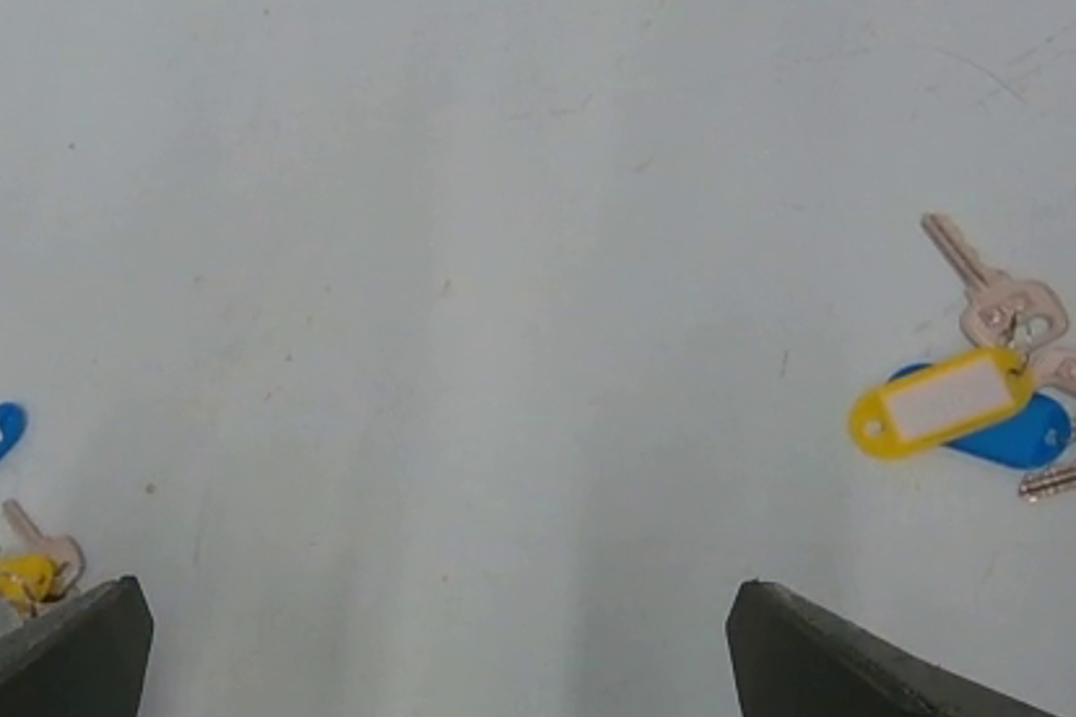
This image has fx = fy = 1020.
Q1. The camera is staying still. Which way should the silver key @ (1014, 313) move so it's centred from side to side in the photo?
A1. left

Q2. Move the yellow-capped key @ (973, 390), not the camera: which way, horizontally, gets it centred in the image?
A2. left

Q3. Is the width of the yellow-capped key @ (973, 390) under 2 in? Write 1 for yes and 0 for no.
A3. 1

